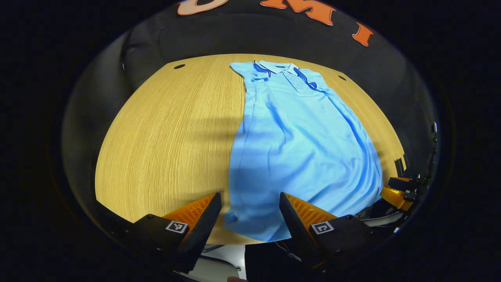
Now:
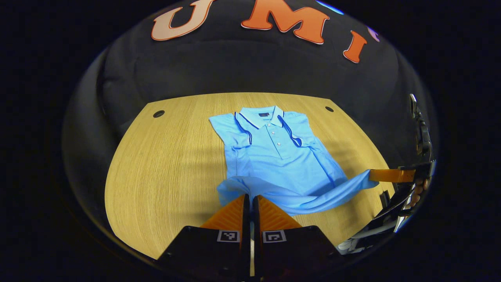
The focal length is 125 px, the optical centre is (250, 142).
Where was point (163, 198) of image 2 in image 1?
[173, 118]
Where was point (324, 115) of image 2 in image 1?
[337, 80]
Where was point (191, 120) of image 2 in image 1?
[212, 67]
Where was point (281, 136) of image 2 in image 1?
[297, 80]
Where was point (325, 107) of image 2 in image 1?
[338, 76]
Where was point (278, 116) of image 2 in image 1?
[294, 68]
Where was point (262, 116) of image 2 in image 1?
[279, 67]
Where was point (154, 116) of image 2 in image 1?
[174, 68]
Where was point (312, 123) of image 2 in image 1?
[326, 80]
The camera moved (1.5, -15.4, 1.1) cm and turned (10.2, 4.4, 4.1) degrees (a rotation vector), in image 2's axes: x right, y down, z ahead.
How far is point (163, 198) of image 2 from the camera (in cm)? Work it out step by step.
In image 1: (173, 118)
Lens distortion: too large to triangulate
Estimated depth ~ 21.3 cm
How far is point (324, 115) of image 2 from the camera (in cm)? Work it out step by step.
In image 1: (337, 80)
Lens distortion: too large to triangulate
Estimated depth ~ 52.7 cm
